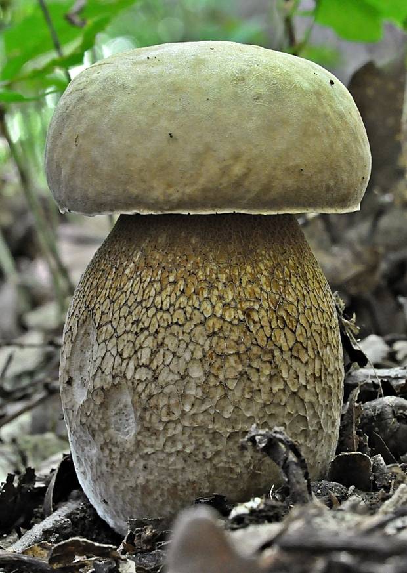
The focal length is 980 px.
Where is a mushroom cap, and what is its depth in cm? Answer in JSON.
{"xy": [205, 136], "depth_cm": 26.1}
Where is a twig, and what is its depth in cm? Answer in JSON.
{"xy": [284, 460], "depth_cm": 24.4}
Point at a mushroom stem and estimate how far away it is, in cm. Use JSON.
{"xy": [197, 361], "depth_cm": 28.0}
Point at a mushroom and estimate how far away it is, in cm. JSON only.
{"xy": [199, 268], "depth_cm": 28.5}
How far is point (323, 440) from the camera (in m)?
0.295
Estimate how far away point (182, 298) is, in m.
0.284
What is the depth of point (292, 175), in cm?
26.5
